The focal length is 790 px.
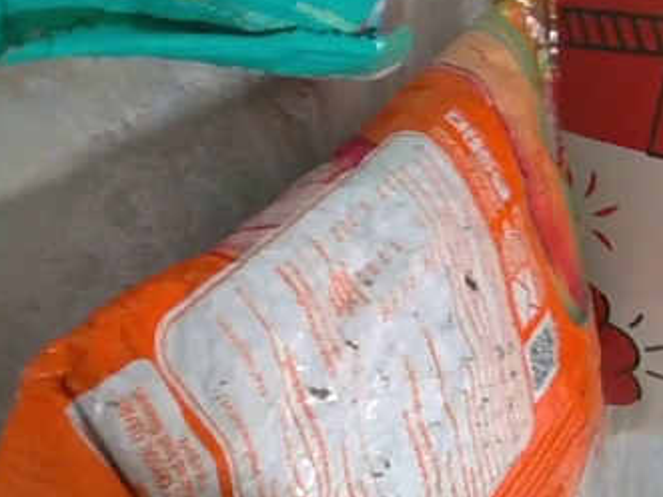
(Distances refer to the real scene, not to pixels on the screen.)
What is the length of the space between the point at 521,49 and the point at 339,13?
0.061 metres

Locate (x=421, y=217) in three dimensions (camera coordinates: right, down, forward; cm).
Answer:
(1.2, -0.4, 10.9)

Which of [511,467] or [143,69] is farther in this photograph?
[511,467]

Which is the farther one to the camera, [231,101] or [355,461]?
[231,101]

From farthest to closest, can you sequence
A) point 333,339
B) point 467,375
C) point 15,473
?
1. point 467,375
2. point 333,339
3. point 15,473

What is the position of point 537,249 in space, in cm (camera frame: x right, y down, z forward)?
(3.4, 0.0, 13.5)

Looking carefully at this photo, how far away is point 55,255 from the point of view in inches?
3.37

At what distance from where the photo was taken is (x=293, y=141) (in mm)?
130

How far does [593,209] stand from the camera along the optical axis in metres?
0.207

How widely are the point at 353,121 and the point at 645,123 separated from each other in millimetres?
81

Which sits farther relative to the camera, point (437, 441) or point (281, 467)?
point (437, 441)

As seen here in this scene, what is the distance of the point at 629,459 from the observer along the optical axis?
1.155 feet

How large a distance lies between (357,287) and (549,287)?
5.4 centimetres

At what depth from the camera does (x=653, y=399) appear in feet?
0.722

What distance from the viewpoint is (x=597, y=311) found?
8.46 inches

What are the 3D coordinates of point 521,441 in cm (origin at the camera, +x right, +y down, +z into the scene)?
(3.0, 3.0, 12.5)

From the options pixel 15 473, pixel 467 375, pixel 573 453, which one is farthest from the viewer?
pixel 573 453

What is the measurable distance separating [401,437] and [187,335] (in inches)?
1.45

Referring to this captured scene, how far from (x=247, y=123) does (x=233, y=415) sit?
0.056 m

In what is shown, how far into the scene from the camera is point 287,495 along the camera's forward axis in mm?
80

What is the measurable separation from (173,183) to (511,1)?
0.086 m

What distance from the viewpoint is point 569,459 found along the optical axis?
0.142 metres

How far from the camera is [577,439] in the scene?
146 mm
